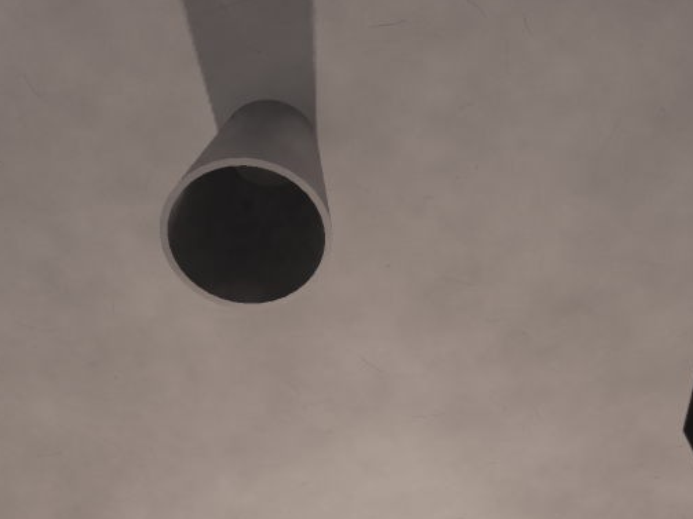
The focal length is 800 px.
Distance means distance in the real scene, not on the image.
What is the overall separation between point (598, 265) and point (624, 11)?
13.4 centimetres

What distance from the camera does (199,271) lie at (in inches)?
12.97

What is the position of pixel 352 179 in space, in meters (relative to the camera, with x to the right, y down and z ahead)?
(0.003, -0.040, 0.404)

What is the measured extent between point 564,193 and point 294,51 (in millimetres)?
153

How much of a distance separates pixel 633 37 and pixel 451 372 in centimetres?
20.7

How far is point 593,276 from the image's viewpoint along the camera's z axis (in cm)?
43.1

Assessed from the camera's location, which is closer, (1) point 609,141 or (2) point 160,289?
(1) point 609,141

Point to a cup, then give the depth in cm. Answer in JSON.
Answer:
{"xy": [251, 211], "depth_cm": 38.1}

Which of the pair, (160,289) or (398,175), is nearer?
(398,175)

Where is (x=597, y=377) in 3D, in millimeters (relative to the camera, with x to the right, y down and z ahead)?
(146, 69, 465)

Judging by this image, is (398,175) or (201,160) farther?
(398,175)

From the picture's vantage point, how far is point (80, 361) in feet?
1.52

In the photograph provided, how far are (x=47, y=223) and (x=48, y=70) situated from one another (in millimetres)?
82

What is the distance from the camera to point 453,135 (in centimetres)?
39.1

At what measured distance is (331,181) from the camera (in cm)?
40.4

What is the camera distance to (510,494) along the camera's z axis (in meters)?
0.51

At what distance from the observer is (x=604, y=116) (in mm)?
385

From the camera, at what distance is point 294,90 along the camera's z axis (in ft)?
1.25
